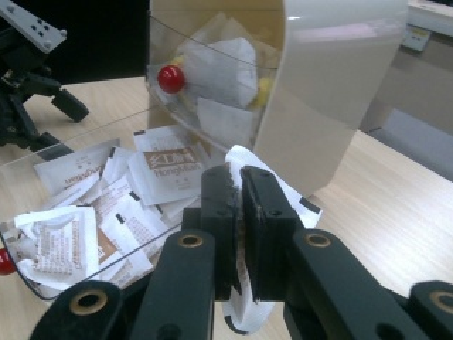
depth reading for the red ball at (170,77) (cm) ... 19
